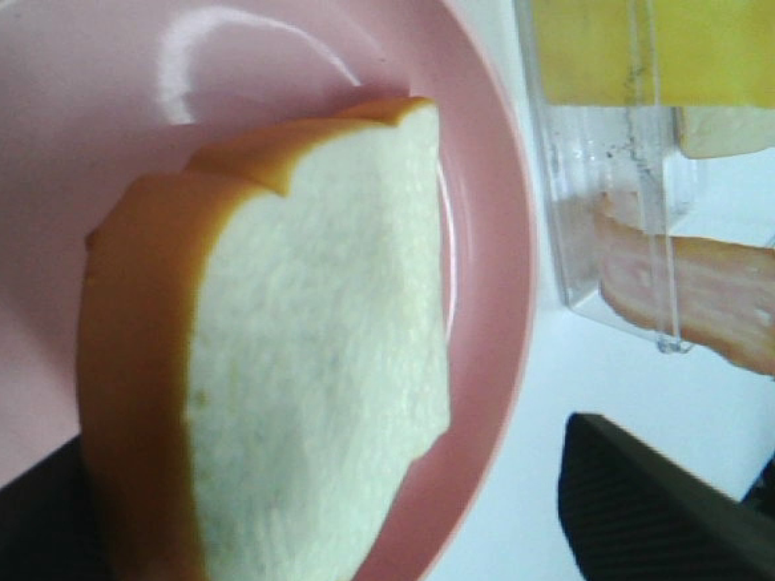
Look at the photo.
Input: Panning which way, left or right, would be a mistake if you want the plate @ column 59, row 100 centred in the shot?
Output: right
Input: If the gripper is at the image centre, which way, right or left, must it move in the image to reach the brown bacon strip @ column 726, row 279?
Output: right
